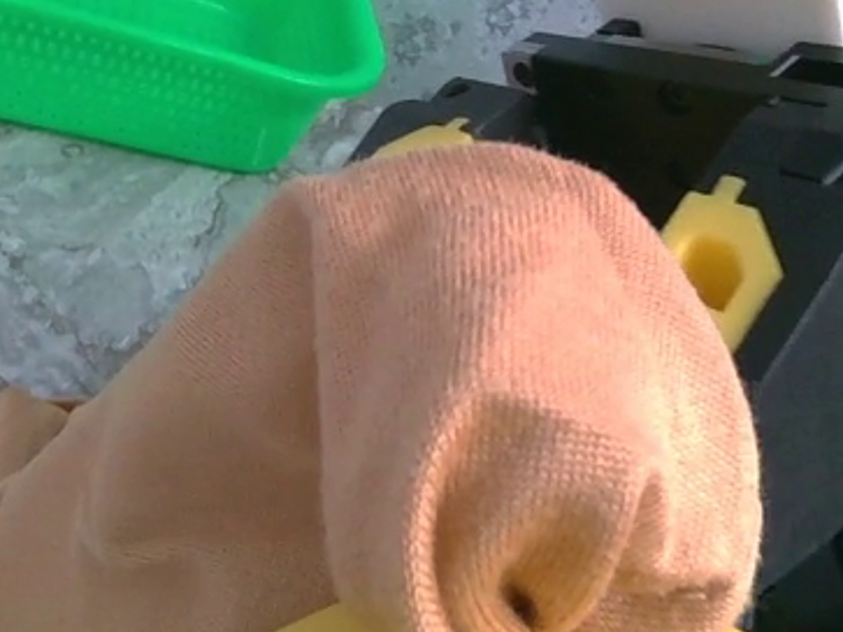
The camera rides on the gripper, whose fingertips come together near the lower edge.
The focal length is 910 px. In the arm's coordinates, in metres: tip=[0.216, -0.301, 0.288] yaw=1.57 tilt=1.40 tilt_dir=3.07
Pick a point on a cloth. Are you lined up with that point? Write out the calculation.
Cloth: pixel (444, 403)
Going straight down, the gripper lands at: (507, 613)
Gap right in the picture: about -0.020 m
Gap up in the picture: about -0.012 m, ignoring height (the point only appears above the landing spot because of the viewpoint)
Picture right, in the arm's axes = (cos(yaw), sin(yaw)) = (cos(1.57), sin(1.57)) = (0.001, 1.000)
Picture up, in the arm's axes = (-sin(yaw), cos(yaw)) = (-1.000, 0.001)
Move = gap right * picture right + gap up * picture up = -0.020 * (0.001, 1.000) + (-0.012) * (-1.000, 0.001) = (0.012, -0.020) m
Target = tip + move = (0.216, -0.301) + (0.012, -0.020) = (0.228, -0.321) m
Length of the move = sqrt(0.012^2 + (-0.020)^2) = 0.023 m
Lined up (within 0.02 m)? 0.023 >= 0.02, so no
